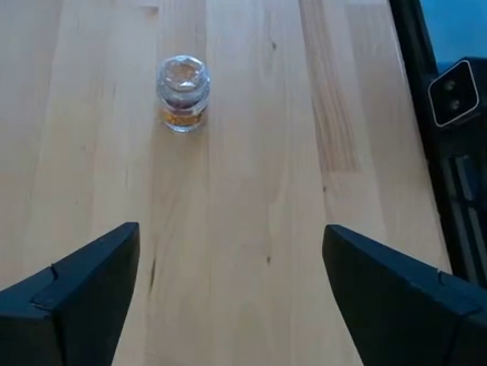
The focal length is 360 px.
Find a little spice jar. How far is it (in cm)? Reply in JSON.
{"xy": [183, 77], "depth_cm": 26.2}
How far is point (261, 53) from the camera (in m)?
0.34
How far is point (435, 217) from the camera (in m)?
0.29
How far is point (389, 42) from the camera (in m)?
0.35
